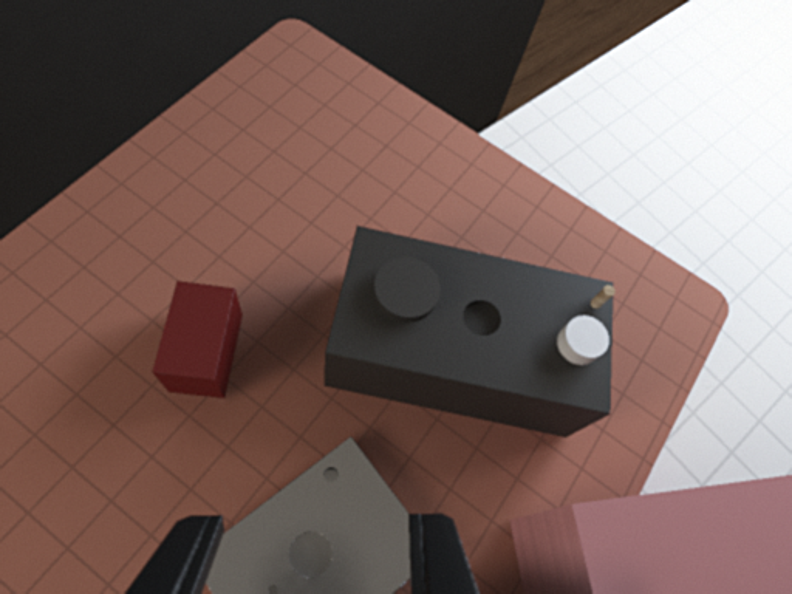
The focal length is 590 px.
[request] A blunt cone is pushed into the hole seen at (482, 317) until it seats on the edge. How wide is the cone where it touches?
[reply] 21 millimetres.
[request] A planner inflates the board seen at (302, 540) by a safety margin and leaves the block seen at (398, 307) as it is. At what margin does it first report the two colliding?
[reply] 28 millimetres.
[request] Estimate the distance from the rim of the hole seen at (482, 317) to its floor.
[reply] 6 millimetres.
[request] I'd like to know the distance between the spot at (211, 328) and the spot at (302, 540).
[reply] 123 millimetres.
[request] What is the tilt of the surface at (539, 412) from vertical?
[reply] 0 degrees.
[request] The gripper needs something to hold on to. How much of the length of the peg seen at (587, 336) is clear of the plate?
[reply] 12 millimetres.
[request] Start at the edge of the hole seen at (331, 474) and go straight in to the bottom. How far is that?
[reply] 8 millimetres.
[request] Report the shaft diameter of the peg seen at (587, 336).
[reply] 23 millimetres.
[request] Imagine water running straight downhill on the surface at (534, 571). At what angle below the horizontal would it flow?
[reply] 90 degrees.
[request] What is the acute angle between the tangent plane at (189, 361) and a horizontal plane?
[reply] 0 degrees.
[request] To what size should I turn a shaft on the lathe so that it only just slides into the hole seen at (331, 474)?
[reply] 8 millimetres.
